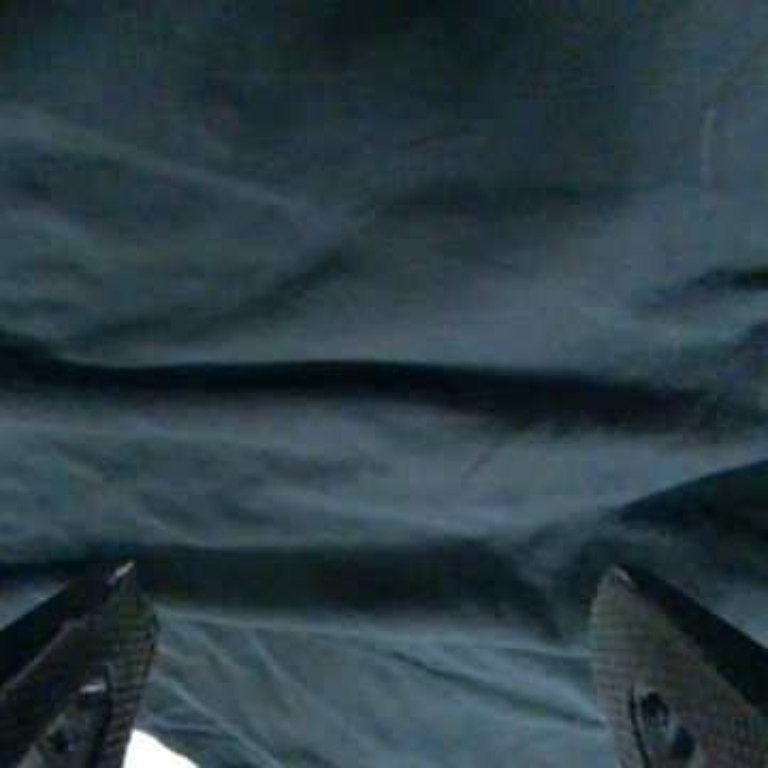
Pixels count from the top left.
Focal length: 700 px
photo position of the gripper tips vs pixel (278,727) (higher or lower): higher
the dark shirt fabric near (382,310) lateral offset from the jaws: right 0.3 centimeters
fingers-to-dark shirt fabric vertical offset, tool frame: up 1.0 centimeters
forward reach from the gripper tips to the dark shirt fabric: 10.8 centimeters
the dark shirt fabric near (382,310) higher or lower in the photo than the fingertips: higher
